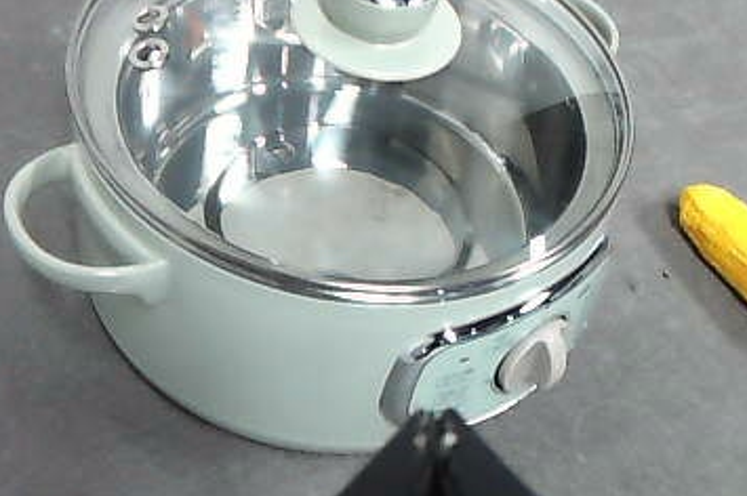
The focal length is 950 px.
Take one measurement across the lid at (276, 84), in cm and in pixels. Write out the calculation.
True span ≈ 23.4 cm
Opposite edges: (79, 25), (617, 187)
Span in the image = √((617 − 79)² + (187 − 25)²) = 562 px
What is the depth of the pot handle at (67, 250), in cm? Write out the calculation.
True span ≈ 3.4 cm
Opposite edges: (39, 272), (112, 216)
Span in the image = √((112 − 39)² + (272 − 216)²) = 92 px
Distance from the camera = focal length × true span / span in the image = 950 × 3.4 / 92 = 35.1 cm
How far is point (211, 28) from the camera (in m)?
0.452
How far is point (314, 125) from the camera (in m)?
0.513
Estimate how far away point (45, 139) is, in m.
0.541
